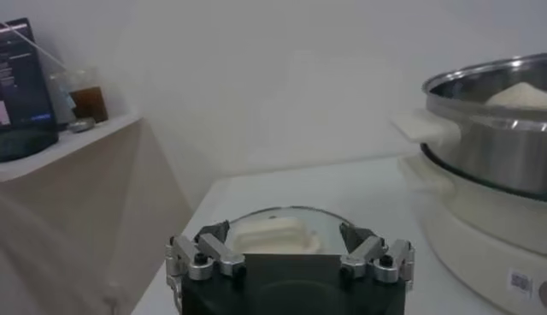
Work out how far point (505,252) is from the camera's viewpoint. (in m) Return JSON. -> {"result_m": 0.261}
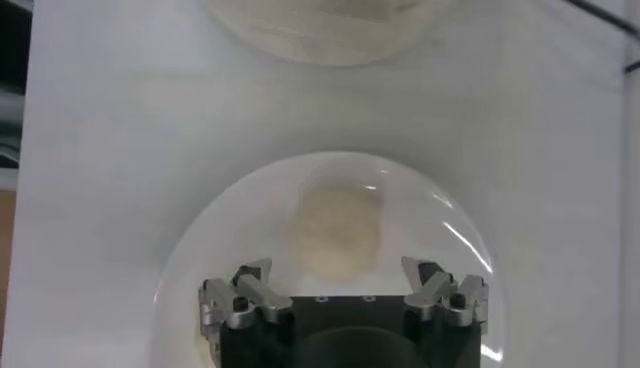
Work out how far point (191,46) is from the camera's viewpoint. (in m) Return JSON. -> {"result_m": 0.299}
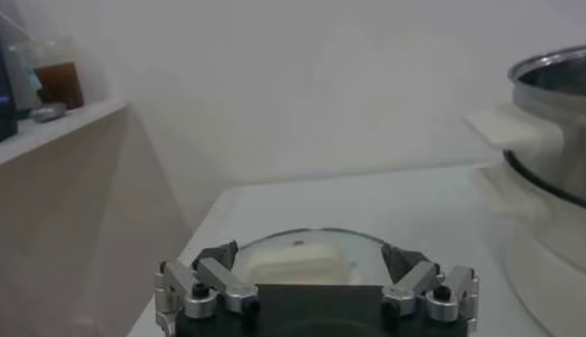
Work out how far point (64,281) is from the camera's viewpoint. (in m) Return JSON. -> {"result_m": 0.936}
